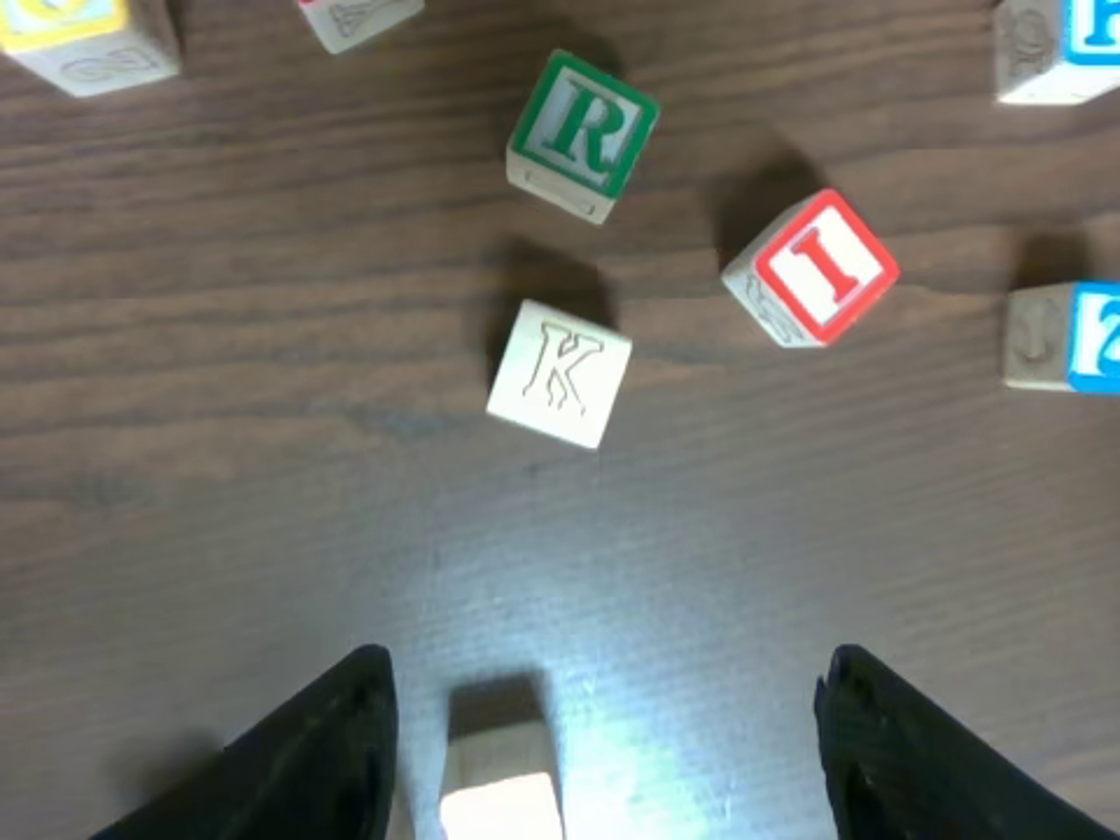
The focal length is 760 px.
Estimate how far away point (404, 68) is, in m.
0.209
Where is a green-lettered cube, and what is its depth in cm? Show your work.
Pixel: (589, 117)
Edges: (526, 111), (632, 164)
Size in the image = √((632 - 526)² + (164 - 111)²) = 119 px
True size ≈ 2.9 cm
Distance = focal length × true size / size in the image = 760 × 2.9 / 119 = 18.5 cm
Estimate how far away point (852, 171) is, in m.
0.226
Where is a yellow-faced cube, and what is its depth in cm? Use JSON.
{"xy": [96, 45], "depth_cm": 17.5}
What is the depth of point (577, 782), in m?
0.232
